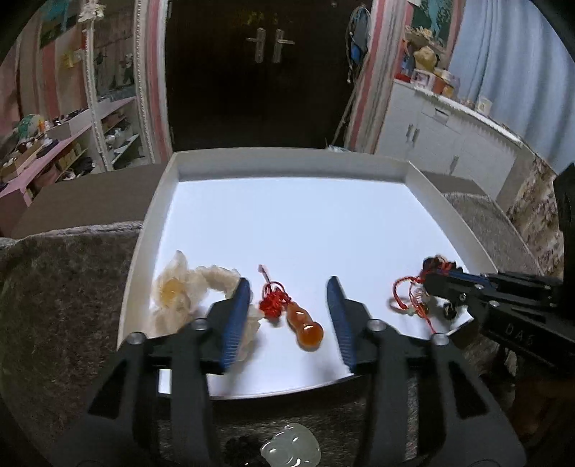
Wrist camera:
Q1. How much distance separates the camera from pixel x=298, y=150? Report lengths in mm.
A1. 261

Q2. How far from the camera would you say the orange gourd pendant seen at x=303, y=326 is? Report lengths in mm.
A2. 137

Q3. Estimate the distance from the camera to the white tray seen at x=158, y=200. Report lengths in mm.
A3. 177

Q4. Quick one: the cream flower seen at x=171, y=290 or pixel x=214, y=257, which is farther out from the camera?
A4. pixel x=214, y=257

Q5. Find the depth of pixel x=403, y=311. Report lengths in mm.
A5. 158

Q6. How far does the camera sit from pixel x=275, y=333? Report lengths in mm.
A6. 138

Q7. Tell me how far into the scene pixel x=158, y=342 sits, measured from the camera. Report lengths in mm.
A7. 69

Q8. Kindly provide the distance between the orange gourd pendant seen at x=303, y=326 and the cream flower seen at x=171, y=290. Report lengths in mm.
A8. 88

